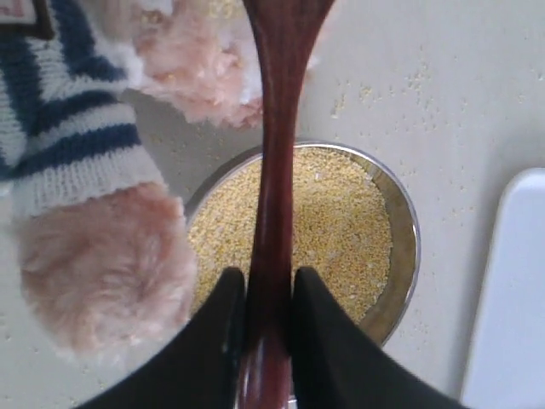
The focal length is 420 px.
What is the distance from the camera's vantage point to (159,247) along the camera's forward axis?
0.12 m

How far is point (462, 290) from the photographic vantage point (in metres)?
0.34

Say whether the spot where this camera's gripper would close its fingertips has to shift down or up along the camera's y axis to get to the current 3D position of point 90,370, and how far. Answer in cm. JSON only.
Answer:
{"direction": "down", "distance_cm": 7.4}

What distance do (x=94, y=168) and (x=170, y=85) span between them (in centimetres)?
4.3

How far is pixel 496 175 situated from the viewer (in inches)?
12.77

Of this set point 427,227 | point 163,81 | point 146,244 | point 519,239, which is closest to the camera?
point 146,244

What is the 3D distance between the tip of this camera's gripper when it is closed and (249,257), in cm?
10.4

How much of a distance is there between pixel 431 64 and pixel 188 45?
20.5 cm

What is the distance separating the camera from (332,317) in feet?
0.29

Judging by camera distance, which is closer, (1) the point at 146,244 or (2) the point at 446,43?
(1) the point at 146,244

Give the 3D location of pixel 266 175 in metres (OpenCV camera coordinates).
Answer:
(-0.001, -0.003, 0.106)

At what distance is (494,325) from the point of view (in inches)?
13.94

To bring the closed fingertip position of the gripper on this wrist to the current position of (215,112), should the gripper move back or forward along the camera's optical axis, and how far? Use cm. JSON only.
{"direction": "forward", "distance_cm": 5.0}

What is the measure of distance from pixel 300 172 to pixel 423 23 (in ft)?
0.47

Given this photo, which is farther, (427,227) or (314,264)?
(427,227)

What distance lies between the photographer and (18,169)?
11.9cm

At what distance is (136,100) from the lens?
0.22 m

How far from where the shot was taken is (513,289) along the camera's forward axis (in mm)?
353

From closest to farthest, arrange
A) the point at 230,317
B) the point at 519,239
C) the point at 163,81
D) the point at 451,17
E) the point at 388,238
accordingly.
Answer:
1. the point at 230,317
2. the point at 163,81
3. the point at 388,238
4. the point at 451,17
5. the point at 519,239

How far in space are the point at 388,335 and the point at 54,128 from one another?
19.7cm

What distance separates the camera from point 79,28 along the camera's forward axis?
11.5cm

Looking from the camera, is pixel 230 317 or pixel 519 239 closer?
pixel 230 317

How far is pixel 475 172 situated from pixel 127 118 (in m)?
0.27

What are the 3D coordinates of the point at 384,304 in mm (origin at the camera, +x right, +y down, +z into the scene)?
(64, 67, 237)

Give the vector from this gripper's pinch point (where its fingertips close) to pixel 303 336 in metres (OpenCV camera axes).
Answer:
(0.008, 0.001, -0.028)

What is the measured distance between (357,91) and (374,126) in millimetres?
26

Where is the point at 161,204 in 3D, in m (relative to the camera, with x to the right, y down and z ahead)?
(-0.033, 0.005, 0.128)
